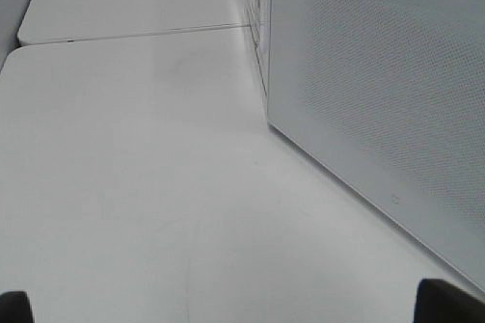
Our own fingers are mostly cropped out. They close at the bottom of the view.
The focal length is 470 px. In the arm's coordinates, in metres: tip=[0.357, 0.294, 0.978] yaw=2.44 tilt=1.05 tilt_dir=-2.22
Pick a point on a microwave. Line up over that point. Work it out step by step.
Microwave: at (395, 79)
Spot straight below the gripper: below the picture
Offset right in the picture ≈ 0.124 m
Offset up in the picture ≈ 0.239 m
Picture right, in the arm's axes = (cos(yaw), sin(yaw)) = (cos(2.44), sin(2.44)) = (-0.764, 0.645)
Picture up, in the arm's axes = (-sin(yaw), cos(yaw)) = (-0.645, -0.764)
Move = offset right × picture right + offset up × picture up = 0.124 × (-0.764, 0.645) + 0.239 × (-0.645, -0.764) = (-0.249, -0.103) m
Target = tip + move = (0.357, 0.294) + (-0.249, -0.103) = (0.108, 0.191) m
Length of the move = √((-0.249)² + (-0.103)²) = 0.269 m
Lined up already (within 0.02 m)? 0.269 ≥ 0.02, so no
